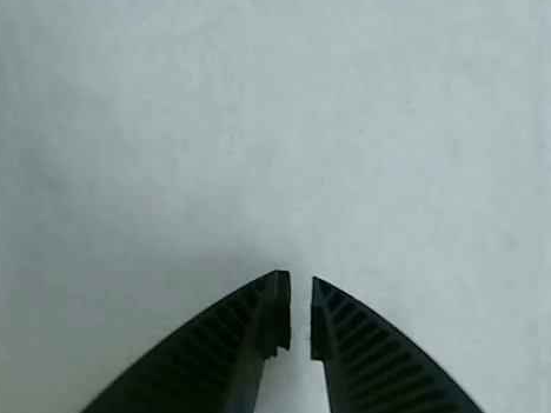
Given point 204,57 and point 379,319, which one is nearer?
point 379,319

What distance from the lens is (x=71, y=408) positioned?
0.439ft

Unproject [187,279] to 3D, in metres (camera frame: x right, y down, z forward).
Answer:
(-0.022, 0.018, 0.136)

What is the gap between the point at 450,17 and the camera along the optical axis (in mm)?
140

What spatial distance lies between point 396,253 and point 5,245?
0.097 metres

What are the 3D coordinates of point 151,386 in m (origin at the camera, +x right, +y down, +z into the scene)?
(-0.021, 0.031, 0.093)

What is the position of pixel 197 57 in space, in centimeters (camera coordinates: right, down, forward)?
(-2.0, -3.9, 14.1)

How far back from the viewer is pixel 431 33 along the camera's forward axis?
140 millimetres

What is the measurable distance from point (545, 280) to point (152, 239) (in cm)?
10.2

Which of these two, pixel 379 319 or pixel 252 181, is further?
pixel 252 181

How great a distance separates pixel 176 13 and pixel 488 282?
0.352ft

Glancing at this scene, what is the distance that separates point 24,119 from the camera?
0.462 ft

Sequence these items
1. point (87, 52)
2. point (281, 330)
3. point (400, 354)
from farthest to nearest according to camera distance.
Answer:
point (87, 52)
point (281, 330)
point (400, 354)

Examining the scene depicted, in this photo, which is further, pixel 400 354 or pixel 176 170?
pixel 176 170

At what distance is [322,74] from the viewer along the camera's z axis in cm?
14.0

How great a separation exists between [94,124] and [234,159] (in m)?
0.036

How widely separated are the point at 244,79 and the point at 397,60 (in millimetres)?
41

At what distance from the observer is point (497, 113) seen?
137 mm

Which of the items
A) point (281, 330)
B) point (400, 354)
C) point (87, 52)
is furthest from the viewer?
point (87, 52)

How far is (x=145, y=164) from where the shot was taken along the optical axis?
0.139 m

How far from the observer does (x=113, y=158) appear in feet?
0.457

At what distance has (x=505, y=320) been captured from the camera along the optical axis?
0.132m

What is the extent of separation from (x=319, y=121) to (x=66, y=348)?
0.278 ft
